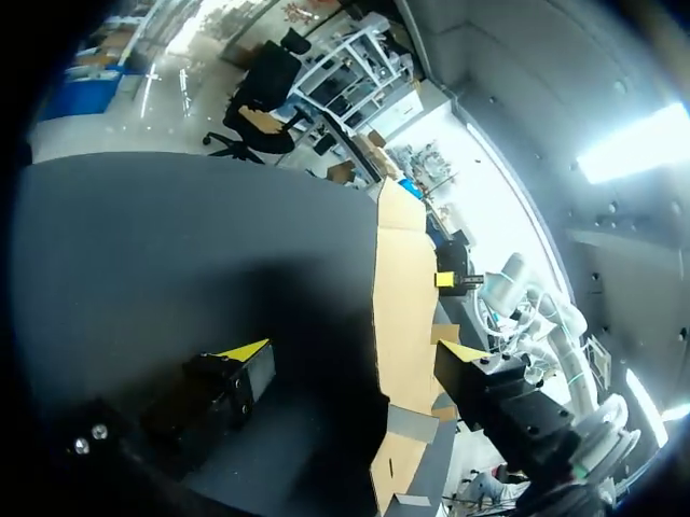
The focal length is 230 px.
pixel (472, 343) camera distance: 1.17 meters
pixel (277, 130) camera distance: 1.26 meters
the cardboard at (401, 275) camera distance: 0.23 meters
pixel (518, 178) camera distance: 3.40 meters
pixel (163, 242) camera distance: 0.16 meters
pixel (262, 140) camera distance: 1.12 meters
